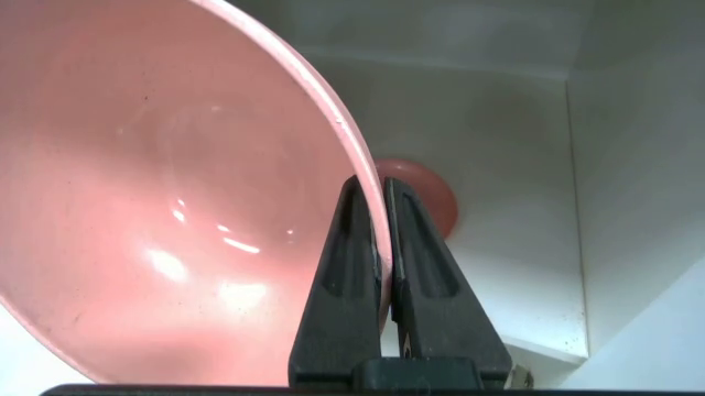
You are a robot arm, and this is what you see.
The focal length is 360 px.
camera-to-surface at <97, 196> distance:
0.153 m
Euclidean the surface at <25, 223>–the surface at <97, 196>:
0.025 m
the surface at <61, 57> z-depth:
0.125 m
